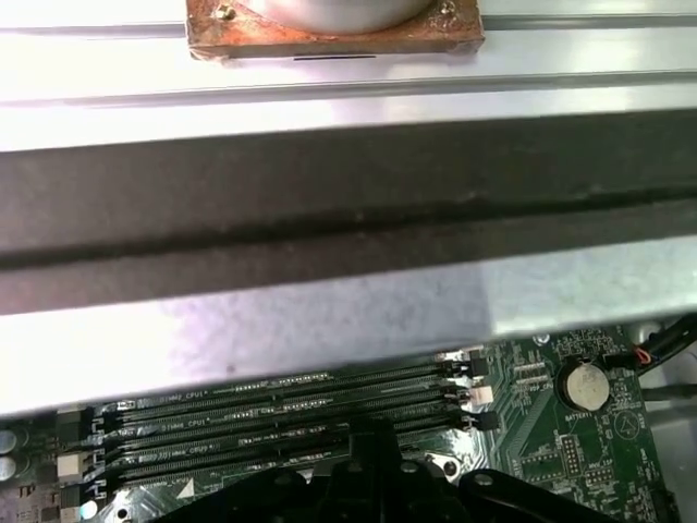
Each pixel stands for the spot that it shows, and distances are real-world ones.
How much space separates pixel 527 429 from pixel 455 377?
0.042 metres

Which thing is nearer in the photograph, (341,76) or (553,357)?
(553,357)

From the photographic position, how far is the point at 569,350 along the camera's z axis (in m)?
0.193

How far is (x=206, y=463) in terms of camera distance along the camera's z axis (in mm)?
164

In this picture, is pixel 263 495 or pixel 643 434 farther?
pixel 643 434

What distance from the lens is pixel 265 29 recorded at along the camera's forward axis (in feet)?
0.716

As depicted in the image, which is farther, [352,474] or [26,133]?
[26,133]

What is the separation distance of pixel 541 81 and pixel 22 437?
0.299 meters

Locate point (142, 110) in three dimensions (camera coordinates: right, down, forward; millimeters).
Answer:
(-100, -76, 209)

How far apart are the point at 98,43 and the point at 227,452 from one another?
20.4cm

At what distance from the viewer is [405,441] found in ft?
0.560

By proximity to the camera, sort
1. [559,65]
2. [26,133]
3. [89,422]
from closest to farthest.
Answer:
1. [89,422]
2. [26,133]
3. [559,65]

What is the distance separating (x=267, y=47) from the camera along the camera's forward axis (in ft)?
0.718

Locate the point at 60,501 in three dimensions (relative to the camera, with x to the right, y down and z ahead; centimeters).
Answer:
(-10.3, 8.5, 15.4)

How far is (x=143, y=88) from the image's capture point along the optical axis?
0.211m

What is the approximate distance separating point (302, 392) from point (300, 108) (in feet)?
0.463

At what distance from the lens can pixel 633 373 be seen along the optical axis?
0.195 meters

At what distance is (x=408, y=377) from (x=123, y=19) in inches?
8.81

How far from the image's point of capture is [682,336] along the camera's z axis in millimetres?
210

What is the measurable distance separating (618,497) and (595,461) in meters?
0.017

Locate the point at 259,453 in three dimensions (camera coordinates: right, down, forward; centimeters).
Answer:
(-3.3, 7.3, 16.6)

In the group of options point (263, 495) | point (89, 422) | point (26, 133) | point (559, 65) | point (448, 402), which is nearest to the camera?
point (263, 495)

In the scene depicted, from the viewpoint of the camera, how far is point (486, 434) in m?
0.181
